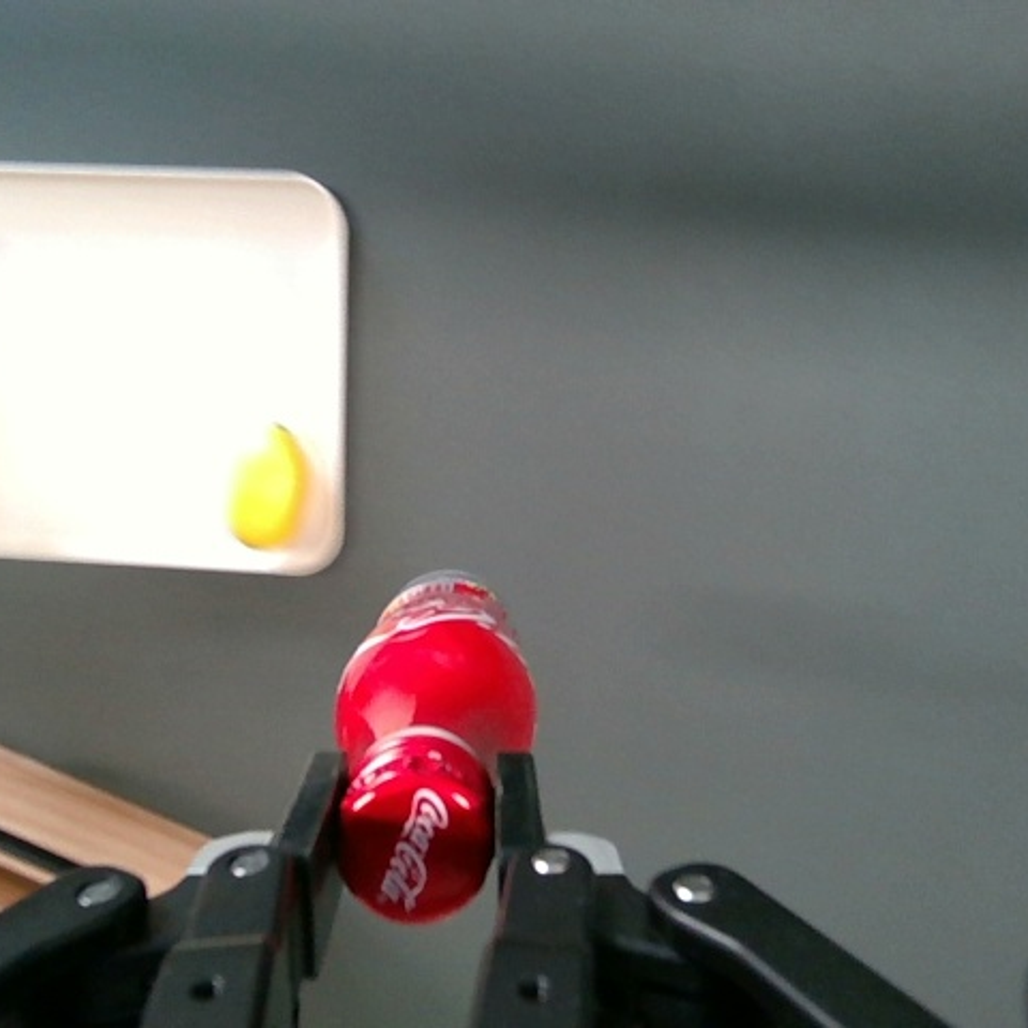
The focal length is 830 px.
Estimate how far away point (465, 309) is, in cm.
55.1
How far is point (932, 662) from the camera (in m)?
0.577
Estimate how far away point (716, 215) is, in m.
0.531
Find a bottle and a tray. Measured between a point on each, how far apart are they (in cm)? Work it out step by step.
Bottle: at (435, 690), depth ~ 16.8 cm
Tray: at (112, 326), depth ~ 56.7 cm
Gap in the image plane ~ 28.8 cm
Depth gap = 56.7 - 16.8 = 39.9 cm
Distance = sqrt(gap in the image plane**2 + depth gap**2) = sqrt(28.8**2 + 39.9**2) = 49.2 cm
